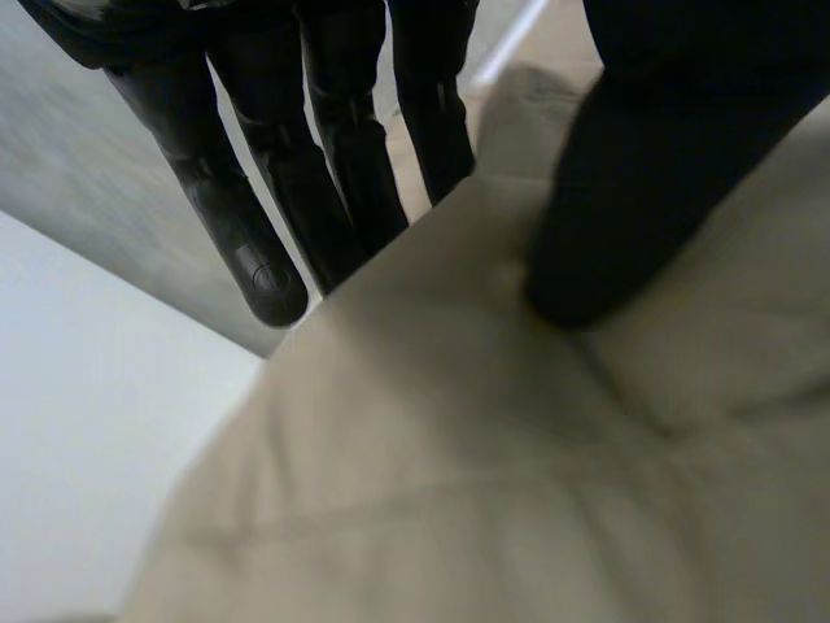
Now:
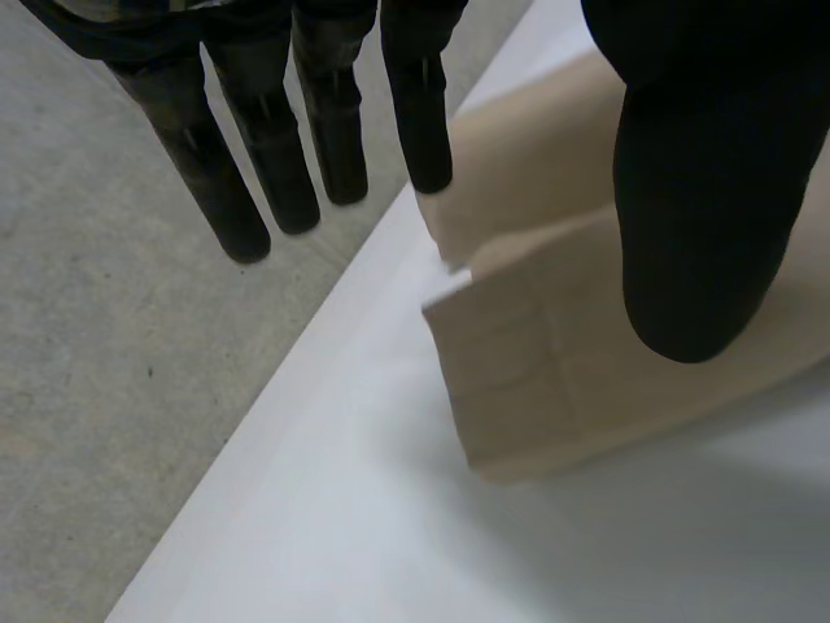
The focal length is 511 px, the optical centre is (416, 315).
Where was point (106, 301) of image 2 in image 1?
out of view
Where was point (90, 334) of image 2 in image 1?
out of view
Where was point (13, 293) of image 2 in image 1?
out of view
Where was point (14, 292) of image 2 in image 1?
out of view
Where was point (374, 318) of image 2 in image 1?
out of view
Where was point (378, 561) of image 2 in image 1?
out of view
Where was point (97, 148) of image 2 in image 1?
out of view
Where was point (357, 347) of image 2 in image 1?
out of view
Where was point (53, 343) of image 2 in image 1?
out of view
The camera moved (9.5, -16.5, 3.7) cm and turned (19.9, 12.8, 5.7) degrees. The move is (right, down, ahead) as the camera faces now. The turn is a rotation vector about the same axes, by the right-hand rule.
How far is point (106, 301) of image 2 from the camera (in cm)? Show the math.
In image 1: out of view, so can't triangulate
Depth ≈ 47.0 cm
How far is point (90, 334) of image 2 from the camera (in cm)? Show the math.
In image 1: out of view, so can't triangulate
Depth ≈ 46.3 cm
